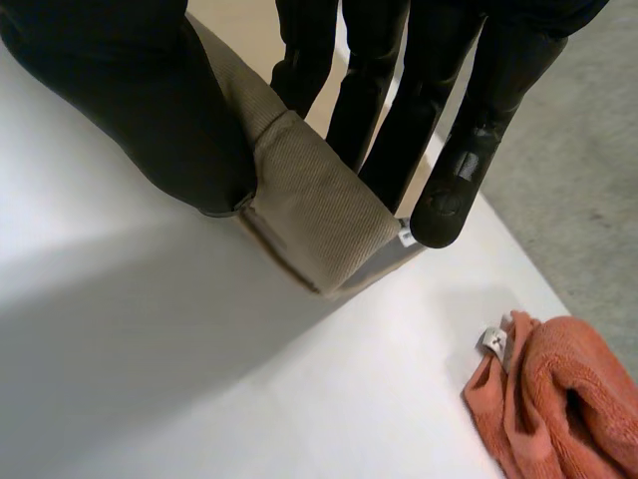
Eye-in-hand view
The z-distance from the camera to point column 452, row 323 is 32.9 cm.
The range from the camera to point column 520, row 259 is 57.5 cm.
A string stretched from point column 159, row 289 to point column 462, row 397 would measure 22.4 cm.
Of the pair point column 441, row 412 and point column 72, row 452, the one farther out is point column 441, row 412.
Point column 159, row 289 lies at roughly 17.9 cm from the camera.
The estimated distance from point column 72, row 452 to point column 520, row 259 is 58.8 cm.
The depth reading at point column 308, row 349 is 21.8 cm.
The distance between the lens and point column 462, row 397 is 28.2 cm.
